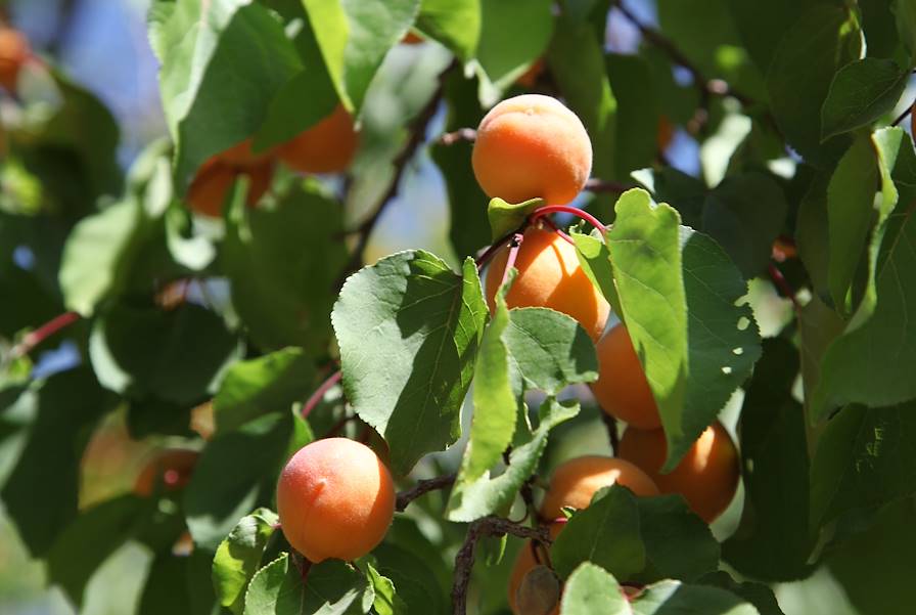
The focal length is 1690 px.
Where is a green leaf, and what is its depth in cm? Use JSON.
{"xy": [677, 314], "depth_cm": 50.5}
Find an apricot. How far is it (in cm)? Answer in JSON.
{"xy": [692, 471], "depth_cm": 60.8}
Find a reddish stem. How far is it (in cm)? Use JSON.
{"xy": [567, 211], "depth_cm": 55.1}
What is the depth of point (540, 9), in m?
0.710
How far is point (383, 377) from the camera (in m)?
0.543
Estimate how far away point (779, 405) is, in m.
0.651
